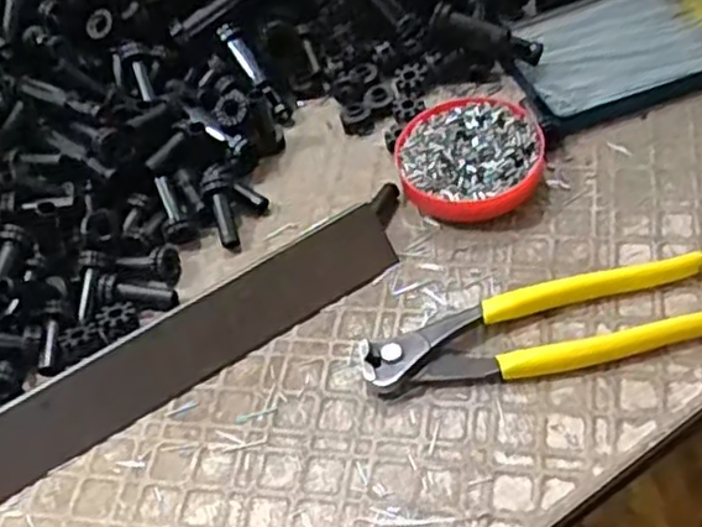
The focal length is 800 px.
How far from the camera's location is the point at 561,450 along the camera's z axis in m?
0.333

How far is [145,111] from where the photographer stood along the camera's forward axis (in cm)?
47.2

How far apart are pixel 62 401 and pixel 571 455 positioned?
23.1cm

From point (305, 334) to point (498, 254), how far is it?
0.107 m

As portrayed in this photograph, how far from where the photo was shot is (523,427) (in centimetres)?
34.4

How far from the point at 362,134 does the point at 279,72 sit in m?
0.071

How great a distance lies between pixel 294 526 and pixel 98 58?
315 mm

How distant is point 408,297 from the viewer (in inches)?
15.84

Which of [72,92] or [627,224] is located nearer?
[627,224]

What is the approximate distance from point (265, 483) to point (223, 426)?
0.124 feet

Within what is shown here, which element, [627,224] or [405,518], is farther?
[627,224]

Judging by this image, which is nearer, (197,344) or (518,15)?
(197,344)

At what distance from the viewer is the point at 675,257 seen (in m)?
0.379

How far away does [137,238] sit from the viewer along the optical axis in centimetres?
44.2

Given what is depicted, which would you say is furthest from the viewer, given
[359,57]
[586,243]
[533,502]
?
[359,57]

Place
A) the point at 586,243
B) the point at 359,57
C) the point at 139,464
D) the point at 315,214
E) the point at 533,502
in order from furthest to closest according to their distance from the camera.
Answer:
the point at 359,57, the point at 315,214, the point at 586,243, the point at 139,464, the point at 533,502

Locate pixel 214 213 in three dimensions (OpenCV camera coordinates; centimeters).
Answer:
(-7.5, -2.6, 44.9)

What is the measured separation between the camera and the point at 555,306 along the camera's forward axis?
0.384 metres

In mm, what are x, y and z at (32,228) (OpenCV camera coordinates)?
(-169, -17, 438)

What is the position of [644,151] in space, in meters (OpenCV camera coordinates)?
(0.162, -0.061, 0.444)

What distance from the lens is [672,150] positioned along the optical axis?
17.39 inches

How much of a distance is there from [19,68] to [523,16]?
319 mm

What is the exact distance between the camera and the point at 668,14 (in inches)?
20.78
